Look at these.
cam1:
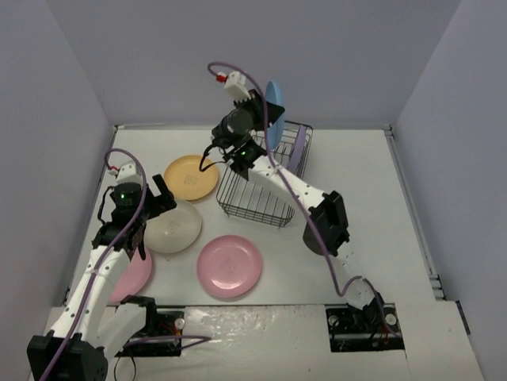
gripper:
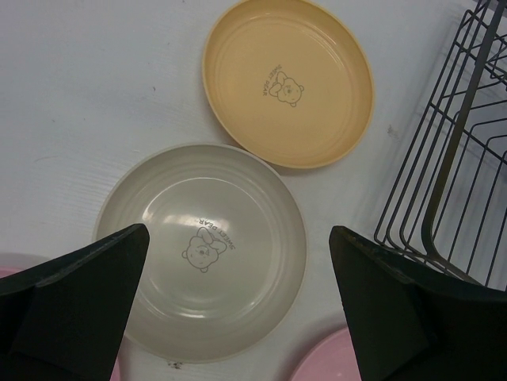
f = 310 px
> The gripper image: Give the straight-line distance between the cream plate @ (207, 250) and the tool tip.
16.2 centimetres
